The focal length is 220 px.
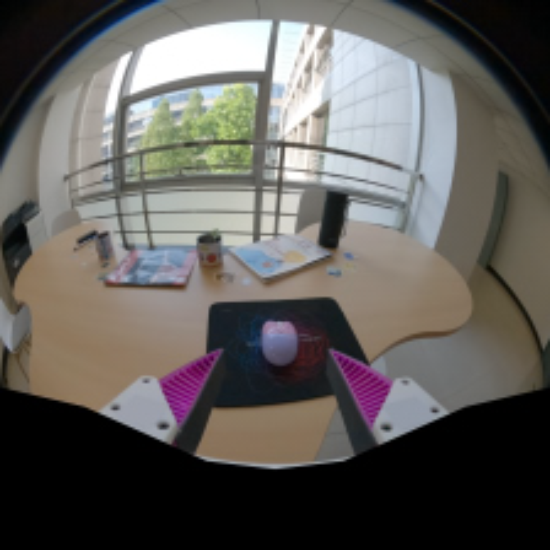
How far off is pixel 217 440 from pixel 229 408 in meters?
0.06

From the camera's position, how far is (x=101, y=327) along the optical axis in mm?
355

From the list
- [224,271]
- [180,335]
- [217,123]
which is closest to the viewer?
[180,335]

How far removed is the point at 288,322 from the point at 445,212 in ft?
5.97

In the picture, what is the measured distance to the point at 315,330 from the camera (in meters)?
0.43

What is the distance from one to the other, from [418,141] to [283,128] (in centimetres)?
136.9

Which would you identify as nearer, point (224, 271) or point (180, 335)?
point (180, 335)

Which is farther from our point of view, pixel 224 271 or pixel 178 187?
pixel 178 187

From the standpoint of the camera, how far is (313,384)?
323mm

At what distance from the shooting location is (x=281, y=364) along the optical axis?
1.111 ft

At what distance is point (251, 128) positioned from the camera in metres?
1.52

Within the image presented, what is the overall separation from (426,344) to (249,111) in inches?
94.24

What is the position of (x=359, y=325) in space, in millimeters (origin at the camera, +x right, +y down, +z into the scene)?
(190, 115, 448)

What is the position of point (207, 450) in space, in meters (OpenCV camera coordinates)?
(-0.095, 0.247, 0.209)

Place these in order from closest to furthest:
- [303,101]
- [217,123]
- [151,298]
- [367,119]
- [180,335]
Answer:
1. [180,335]
2. [151,298]
3. [217,123]
4. [303,101]
5. [367,119]

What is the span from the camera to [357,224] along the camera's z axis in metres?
1.06

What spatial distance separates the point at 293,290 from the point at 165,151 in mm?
1847

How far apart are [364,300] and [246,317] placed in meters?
0.31

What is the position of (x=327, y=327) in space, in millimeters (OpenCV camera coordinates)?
(111, 113, 437)

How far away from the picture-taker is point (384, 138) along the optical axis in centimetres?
196.8

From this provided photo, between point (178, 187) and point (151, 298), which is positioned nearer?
point (151, 298)

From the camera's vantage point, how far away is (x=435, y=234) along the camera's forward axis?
58.70 inches

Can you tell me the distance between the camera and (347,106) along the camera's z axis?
198.1 cm
